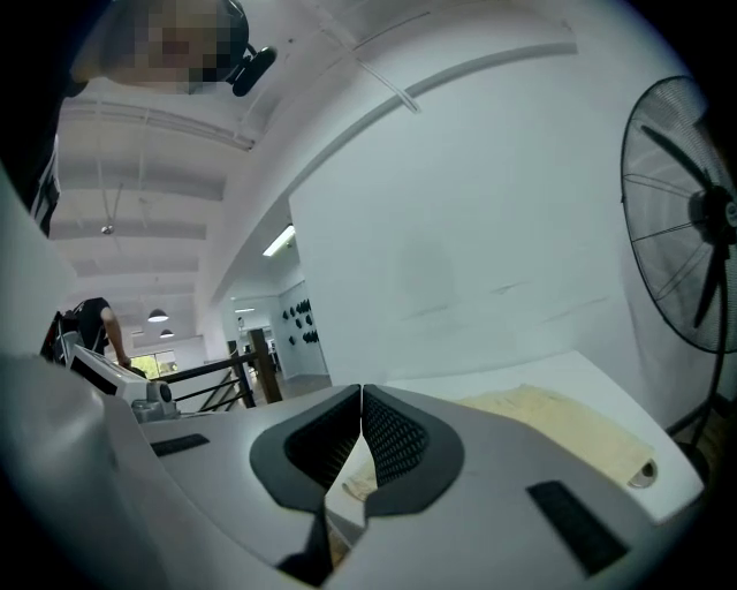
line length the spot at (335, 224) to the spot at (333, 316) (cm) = 52
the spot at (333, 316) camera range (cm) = 98
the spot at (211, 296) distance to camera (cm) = 287
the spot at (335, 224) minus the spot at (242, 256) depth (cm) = -94
